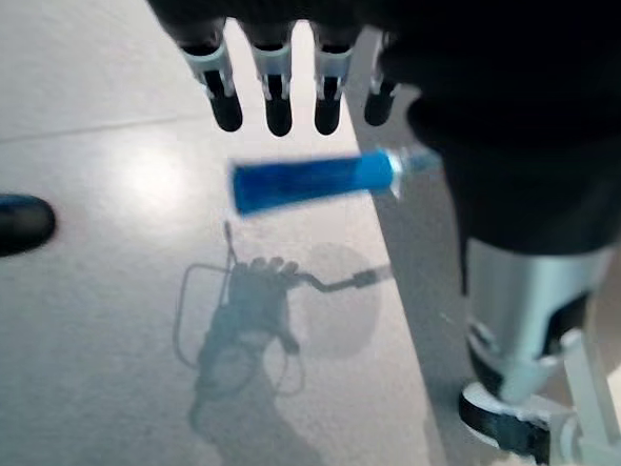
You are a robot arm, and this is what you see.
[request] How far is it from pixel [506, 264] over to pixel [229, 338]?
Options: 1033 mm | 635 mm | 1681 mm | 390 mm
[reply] 390 mm
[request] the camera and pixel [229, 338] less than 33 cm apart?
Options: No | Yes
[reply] No
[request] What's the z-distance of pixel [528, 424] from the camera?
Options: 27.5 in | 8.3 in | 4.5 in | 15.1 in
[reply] 15.1 in
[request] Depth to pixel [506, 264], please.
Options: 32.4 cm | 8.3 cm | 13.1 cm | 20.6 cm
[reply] 8.3 cm
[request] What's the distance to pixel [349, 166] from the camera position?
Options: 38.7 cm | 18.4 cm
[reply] 18.4 cm
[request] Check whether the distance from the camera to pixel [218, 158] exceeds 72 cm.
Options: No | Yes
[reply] No
